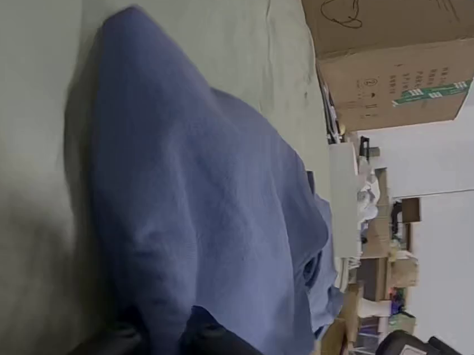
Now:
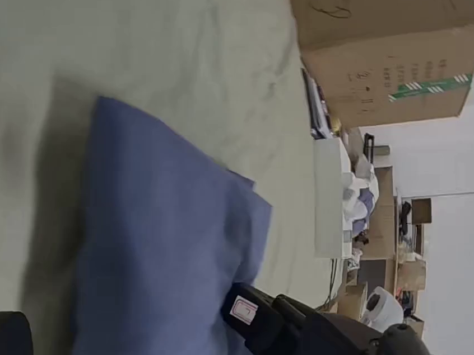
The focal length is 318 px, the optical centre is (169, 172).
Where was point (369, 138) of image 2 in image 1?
[364, 140]
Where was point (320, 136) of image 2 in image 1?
[333, 141]
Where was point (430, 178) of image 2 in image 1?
[423, 177]
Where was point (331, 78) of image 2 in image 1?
[340, 85]
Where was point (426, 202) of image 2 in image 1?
[415, 201]
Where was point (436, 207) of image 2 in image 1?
[424, 206]
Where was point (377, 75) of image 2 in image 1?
[383, 82]
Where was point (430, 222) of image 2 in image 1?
[418, 221]
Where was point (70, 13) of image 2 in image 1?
[200, 20]
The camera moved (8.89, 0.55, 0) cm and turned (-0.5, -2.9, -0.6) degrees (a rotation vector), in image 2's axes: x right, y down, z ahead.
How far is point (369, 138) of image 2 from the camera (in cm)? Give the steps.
In image 1: (364, 140)
Lens distortion: too large to triangulate
Depth by eye ≈ 144.4 cm
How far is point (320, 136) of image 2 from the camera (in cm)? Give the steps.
In image 1: (333, 141)
Lens distortion: too large to triangulate
Depth by eye ≈ 70.9 cm
